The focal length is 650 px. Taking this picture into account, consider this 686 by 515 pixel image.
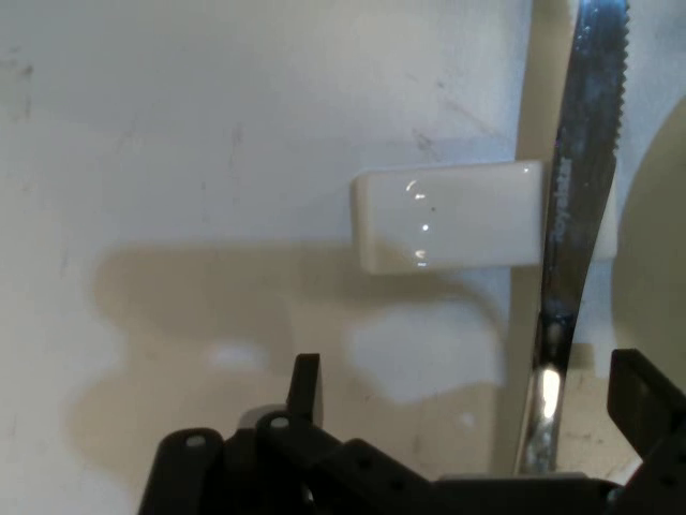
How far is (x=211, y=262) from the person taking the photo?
0.208m

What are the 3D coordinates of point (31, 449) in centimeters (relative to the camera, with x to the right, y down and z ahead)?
(-10.2, 6.3, 21.3)

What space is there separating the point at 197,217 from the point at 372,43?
0.077 m

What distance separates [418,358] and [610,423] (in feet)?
0.212

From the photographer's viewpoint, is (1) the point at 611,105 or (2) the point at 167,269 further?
(2) the point at 167,269

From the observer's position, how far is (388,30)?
7.92 inches

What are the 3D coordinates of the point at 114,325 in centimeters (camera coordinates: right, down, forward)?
(-7.4, 2.2, 21.0)

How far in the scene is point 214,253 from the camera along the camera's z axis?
8.17 inches

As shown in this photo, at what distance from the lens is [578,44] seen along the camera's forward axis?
0.615 feet

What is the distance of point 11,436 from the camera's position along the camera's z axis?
21.3 centimetres

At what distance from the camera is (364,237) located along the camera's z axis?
0.638ft

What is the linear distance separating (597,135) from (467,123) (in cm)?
3.8

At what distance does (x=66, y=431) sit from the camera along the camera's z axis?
21.3 centimetres

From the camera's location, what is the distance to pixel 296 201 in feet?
0.675

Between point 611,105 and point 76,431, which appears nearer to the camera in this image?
point 611,105

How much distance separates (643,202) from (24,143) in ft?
0.639

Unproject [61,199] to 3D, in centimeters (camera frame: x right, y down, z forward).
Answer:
(-8.9, -1.8, 20.7)

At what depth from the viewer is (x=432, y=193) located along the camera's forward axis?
19.1 centimetres

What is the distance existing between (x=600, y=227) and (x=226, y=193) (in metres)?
0.114
